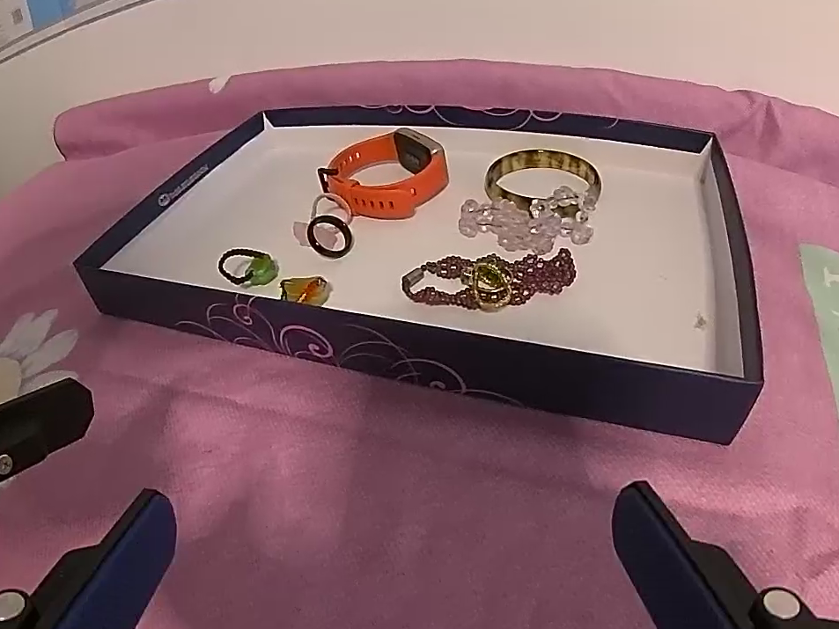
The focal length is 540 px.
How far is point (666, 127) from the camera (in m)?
0.25
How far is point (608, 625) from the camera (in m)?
0.12
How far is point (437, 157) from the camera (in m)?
0.27
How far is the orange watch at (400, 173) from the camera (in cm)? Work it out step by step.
Actual size ≈ 5.9 cm
Edge pixels: (336, 195), (445, 159)
Size in pixels = sqrt((445 - 336)^2 + (195 - 159)^2) = 115 px
Depth = focal length * actual size / size in pixels = 540 * 5.9 / 115 = 27.7 cm
